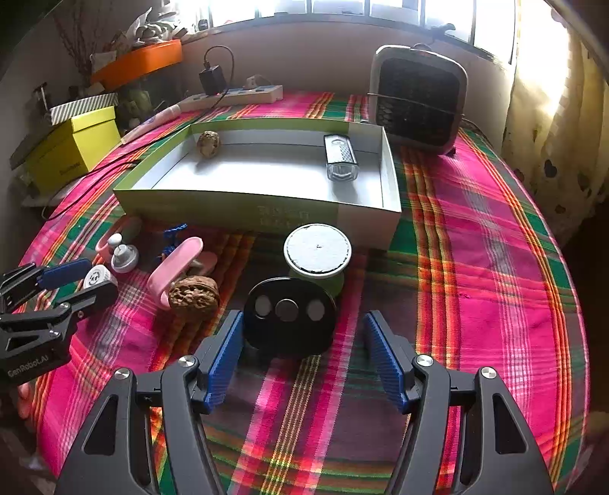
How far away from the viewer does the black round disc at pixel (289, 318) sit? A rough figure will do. 4 inches
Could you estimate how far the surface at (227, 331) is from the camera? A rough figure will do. 4 inches
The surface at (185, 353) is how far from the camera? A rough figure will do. 4 inches
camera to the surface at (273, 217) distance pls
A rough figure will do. 6 inches
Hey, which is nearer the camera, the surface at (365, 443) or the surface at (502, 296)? the surface at (365, 443)
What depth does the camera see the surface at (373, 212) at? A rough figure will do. 5 inches
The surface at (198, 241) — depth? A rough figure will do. 5 inches
